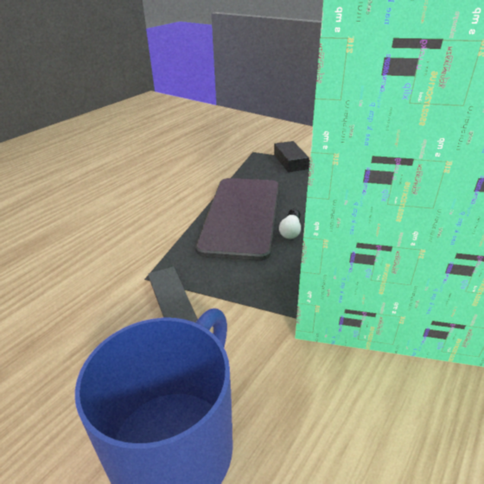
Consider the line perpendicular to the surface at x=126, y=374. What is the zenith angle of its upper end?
approximately 89°
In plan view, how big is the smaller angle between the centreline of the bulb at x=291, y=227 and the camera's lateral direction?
approximately 75°
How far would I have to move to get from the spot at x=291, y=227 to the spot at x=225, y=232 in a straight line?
approximately 0.069m
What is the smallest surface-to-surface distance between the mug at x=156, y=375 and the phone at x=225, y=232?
approximately 0.123m
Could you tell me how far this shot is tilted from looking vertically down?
approximately 54°
